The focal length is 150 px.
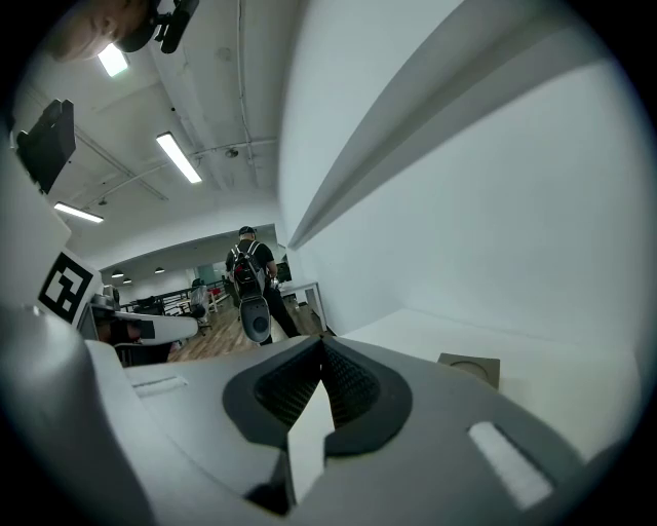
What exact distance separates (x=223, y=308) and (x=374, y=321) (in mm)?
5136

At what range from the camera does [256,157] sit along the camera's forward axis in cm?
258.0

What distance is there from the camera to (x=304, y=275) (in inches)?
124.77

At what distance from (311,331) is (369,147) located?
96.08 inches

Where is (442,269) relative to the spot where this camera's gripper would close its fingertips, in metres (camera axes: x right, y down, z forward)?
(0.411, -0.022, 0.355)

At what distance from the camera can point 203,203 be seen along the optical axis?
10.417ft

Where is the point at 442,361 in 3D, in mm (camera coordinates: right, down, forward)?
(224, 194, 224)

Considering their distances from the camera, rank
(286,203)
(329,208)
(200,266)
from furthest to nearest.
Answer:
(200,266)
(286,203)
(329,208)

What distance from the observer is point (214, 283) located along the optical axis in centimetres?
385.7

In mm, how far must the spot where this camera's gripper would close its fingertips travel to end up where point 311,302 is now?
2902

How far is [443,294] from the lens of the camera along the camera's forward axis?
468mm

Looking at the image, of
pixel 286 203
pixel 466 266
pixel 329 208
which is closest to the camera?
pixel 466 266

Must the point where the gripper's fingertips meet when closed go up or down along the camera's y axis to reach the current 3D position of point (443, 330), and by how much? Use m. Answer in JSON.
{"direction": "down", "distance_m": 0.165}

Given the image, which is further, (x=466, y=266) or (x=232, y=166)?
(x=232, y=166)

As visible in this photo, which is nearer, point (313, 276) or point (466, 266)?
point (466, 266)

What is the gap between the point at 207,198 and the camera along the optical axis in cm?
320.3

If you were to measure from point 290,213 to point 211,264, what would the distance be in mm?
3199

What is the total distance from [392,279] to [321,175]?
2.474ft

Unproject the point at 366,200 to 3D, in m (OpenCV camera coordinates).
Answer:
(0.229, -0.338, 0.827)

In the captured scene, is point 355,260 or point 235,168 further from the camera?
point 235,168

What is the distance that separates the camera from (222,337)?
2.557m

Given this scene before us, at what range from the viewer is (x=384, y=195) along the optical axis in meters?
0.687

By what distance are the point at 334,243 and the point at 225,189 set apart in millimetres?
3670

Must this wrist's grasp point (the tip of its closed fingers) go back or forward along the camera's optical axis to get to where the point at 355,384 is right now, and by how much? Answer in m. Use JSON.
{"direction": "back", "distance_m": 0.036}

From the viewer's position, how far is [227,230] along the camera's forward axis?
342.6 centimetres

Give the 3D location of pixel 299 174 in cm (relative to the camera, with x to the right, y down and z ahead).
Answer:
(-26.3, -83.9, 137.3)

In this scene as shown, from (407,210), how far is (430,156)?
22.5 centimetres
